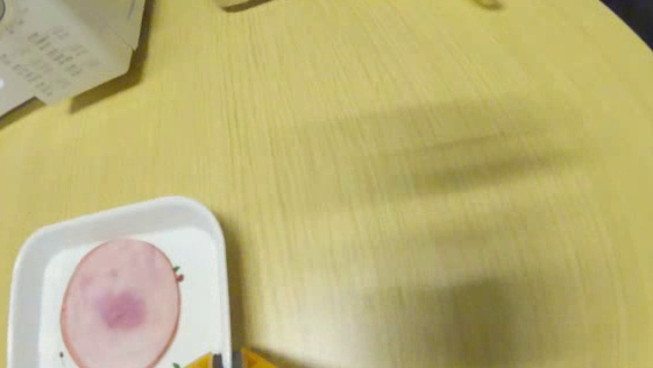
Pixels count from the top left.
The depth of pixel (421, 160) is 7.1in.
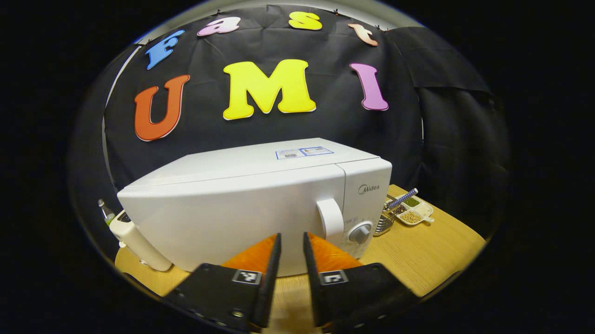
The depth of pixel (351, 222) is 6.7in.
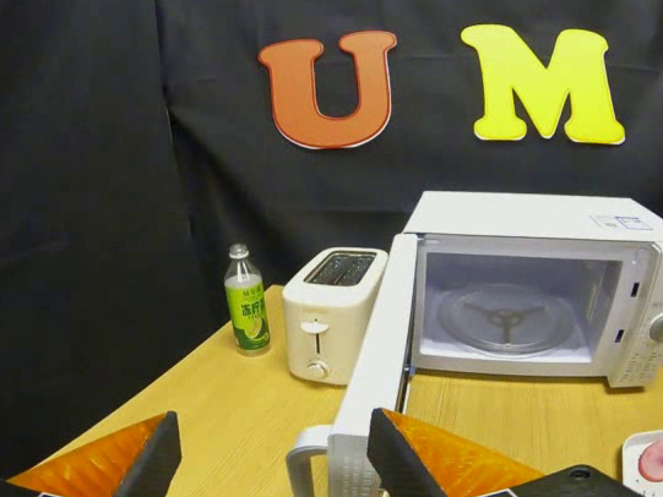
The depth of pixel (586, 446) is 13.4in.
